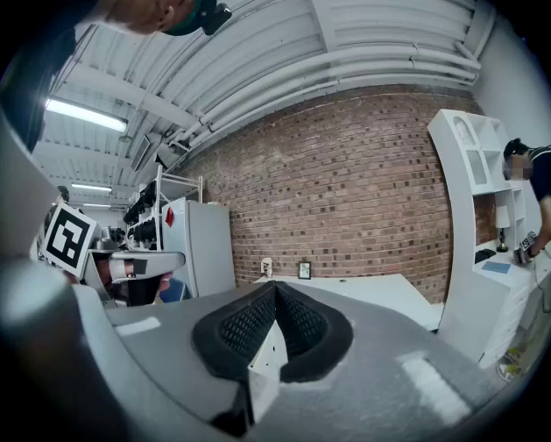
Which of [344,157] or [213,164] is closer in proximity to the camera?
[344,157]

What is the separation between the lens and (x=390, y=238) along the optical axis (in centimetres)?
82.9

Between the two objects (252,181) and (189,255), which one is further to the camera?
(252,181)

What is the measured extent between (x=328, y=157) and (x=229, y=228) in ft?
3.939

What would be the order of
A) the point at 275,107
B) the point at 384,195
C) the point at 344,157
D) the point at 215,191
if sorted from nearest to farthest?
the point at 384,195 < the point at 344,157 < the point at 275,107 < the point at 215,191

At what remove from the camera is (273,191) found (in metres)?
1.248

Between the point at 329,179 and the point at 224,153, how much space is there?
134.5 centimetres

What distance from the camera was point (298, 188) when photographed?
114.4 cm

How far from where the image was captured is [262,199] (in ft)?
4.269

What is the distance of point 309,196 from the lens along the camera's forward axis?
1102mm

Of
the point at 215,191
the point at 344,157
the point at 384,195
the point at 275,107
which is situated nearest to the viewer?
the point at 384,195

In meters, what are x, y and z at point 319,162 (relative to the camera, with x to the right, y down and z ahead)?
(0.380, -0.504, 1.060)

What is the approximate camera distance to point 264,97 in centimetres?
100.9

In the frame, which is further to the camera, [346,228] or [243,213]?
[243,213]

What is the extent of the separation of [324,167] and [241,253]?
1.195 meters

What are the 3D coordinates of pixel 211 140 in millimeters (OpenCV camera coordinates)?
(-956, -1191, 1678)

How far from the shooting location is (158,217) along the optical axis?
1.112 m

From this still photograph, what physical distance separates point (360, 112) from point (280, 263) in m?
1.601

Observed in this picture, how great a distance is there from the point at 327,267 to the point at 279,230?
1.748ft

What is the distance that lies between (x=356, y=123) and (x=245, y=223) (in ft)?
4.766

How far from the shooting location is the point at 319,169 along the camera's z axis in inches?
41.82

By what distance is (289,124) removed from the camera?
3.844ft

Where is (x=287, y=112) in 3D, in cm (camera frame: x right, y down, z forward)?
(13.3, -116.2, 117.9)
